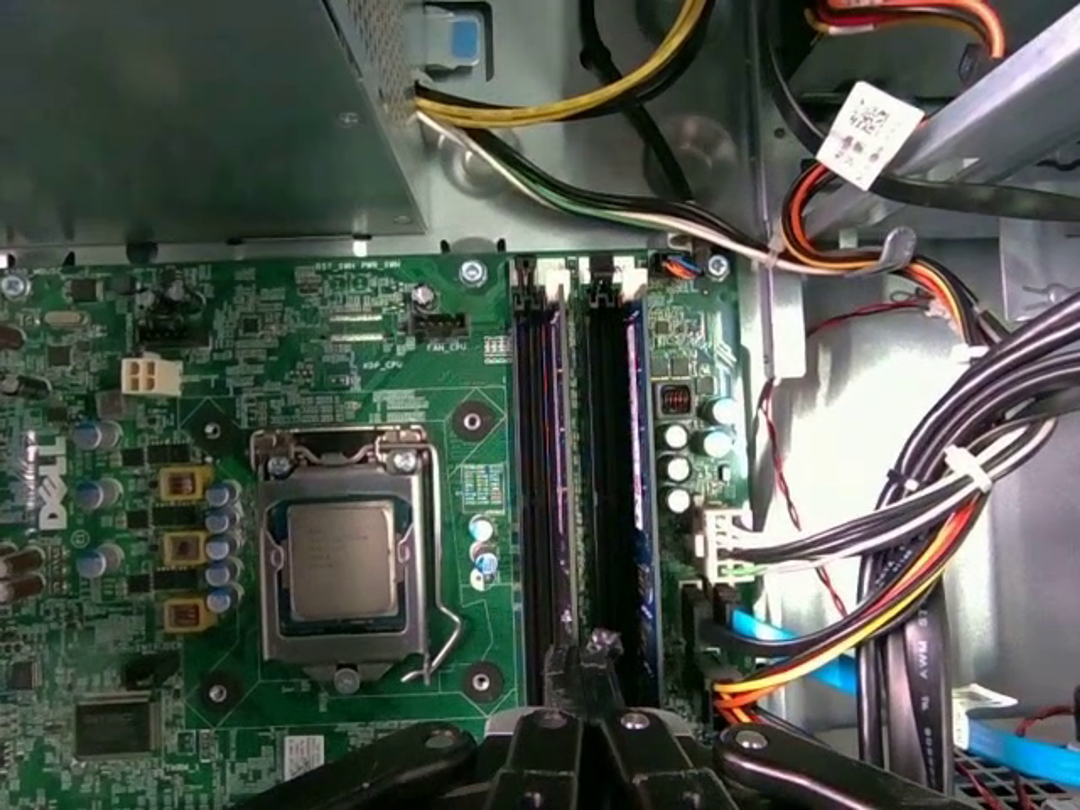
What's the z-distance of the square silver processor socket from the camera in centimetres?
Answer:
about 18.7 centimeters
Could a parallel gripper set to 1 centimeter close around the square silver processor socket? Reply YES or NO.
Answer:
NO
